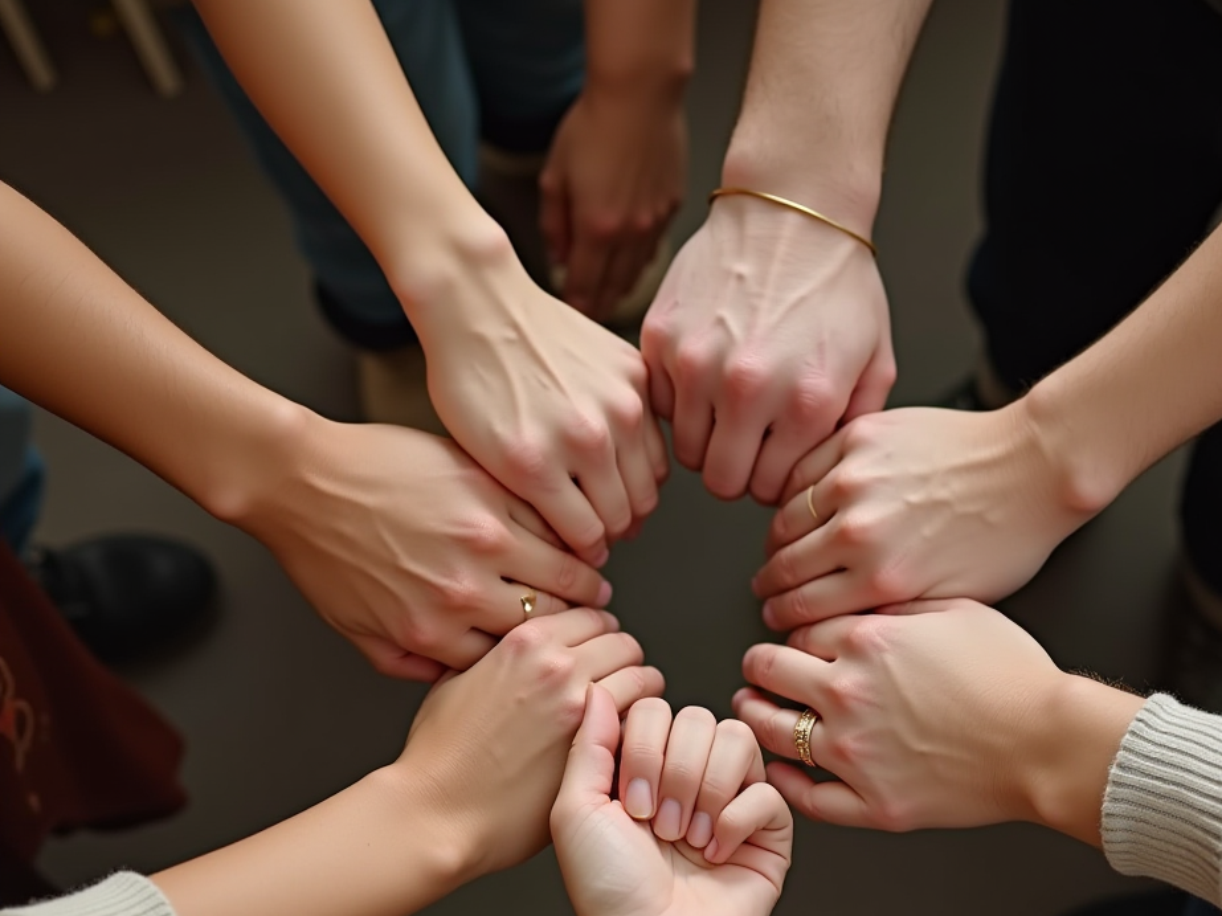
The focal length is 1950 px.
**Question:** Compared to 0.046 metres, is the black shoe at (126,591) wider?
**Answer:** Yes

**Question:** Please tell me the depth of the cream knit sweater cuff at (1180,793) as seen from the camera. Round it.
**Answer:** About 1.0 metres

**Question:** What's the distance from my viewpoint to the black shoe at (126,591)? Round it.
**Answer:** About 1.7 metres

